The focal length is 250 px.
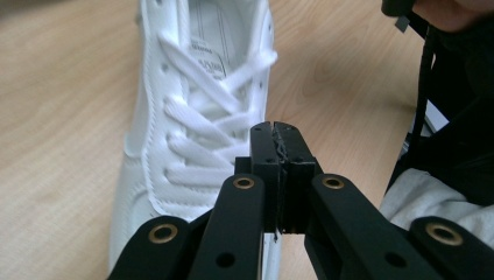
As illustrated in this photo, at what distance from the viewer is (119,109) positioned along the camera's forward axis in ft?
0.62

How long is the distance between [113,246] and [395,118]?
323 mm

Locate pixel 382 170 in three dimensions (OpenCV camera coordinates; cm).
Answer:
(14.4, 3.3, 26.8)

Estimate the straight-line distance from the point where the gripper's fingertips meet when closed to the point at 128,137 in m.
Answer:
0.11

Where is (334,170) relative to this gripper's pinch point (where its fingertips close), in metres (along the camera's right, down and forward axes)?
(0.075, 0.021, 0.131)

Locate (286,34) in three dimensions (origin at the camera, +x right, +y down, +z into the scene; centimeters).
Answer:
(4.7, -12.4, 29.7)

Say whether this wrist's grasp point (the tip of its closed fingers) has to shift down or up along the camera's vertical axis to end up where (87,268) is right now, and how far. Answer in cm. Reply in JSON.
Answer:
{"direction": "down", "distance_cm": 6.7}

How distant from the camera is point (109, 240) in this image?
154 millimetres

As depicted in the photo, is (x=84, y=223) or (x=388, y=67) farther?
(x=388, y=67)

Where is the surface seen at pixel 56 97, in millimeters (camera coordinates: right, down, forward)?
(-133, -30, 175)

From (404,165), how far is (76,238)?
0.33 m

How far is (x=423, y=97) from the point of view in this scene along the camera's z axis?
1.000 ft

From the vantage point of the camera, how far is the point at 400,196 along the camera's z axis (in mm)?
264

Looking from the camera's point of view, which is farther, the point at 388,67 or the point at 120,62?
the point at 388,67

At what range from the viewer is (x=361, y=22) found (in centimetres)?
37.4

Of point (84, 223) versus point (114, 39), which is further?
point (114, 39)

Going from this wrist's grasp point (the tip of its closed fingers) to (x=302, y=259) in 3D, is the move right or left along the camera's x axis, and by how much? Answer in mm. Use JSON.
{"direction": "right", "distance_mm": 33}

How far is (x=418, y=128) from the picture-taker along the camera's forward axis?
12.53 inches

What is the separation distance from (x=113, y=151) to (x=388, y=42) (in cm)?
40.0

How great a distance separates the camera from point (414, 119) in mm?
327

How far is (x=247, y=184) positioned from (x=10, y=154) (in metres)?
0.17

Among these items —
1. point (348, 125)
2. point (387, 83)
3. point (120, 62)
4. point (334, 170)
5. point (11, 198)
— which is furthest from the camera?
point (387, 83)

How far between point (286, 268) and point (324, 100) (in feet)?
0.57

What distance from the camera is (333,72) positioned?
0.991 feet

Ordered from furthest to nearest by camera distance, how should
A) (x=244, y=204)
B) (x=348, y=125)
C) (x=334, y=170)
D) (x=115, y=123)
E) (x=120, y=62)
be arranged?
1. (x=348, y=125)
2. (x=334, y=170)
3. (x=120, y=62)
4. (x=115, y=123)
5. (x=244, y=204)

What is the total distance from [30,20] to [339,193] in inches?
9.71

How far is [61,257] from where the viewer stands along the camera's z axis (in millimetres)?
143
